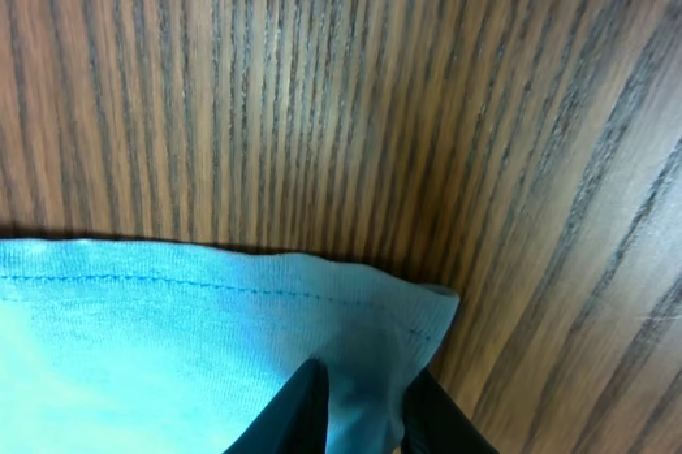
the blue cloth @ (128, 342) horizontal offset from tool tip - left 6 centimeters
